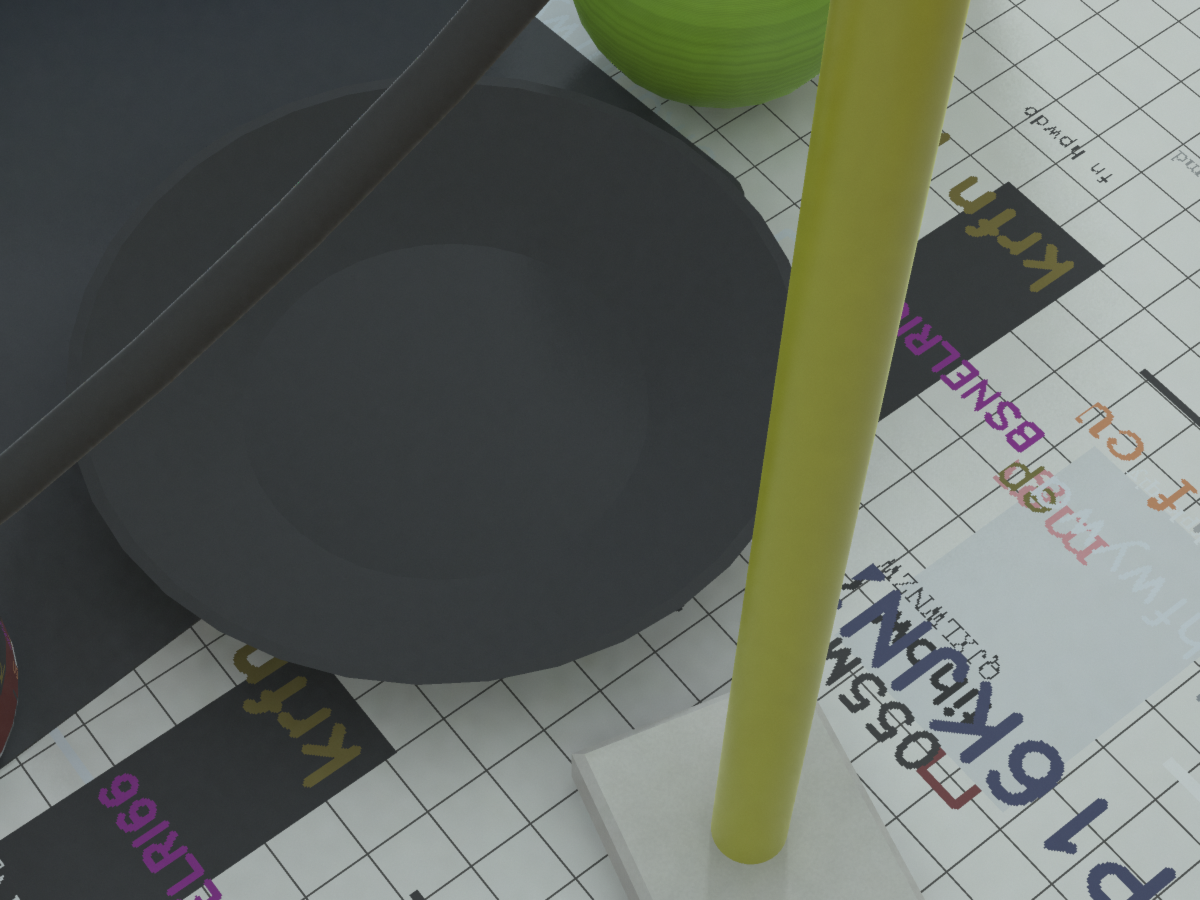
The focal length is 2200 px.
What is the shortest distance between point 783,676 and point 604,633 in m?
0.090

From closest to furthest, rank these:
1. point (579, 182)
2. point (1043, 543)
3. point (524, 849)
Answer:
point (524, 849) → point (1043, 543) → point (579, 182)

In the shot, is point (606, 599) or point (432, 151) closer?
point (606, 599)

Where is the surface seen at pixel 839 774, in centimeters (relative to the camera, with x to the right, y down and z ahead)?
(4.9, 6.7, 45.3)

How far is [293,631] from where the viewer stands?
461 millimetres

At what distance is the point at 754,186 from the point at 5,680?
8.74 inches

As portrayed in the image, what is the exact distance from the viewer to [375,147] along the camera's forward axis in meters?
0.229

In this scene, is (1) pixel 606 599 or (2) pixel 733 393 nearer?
(1) pixel 606 599

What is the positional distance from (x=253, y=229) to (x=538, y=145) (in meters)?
0.307

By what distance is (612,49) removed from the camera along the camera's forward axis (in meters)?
0.541

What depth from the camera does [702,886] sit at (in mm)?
439

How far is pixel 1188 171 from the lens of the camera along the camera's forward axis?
1.844 feet

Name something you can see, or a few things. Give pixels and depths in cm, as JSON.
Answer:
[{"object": "plate", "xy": [448, 390], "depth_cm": 51.6}]

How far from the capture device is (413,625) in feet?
1.547

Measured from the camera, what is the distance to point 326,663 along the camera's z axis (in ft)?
1.485

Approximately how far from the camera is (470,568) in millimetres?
490

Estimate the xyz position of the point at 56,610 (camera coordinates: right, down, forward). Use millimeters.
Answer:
(-120, 35, 487)

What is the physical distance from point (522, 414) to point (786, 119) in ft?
0.383
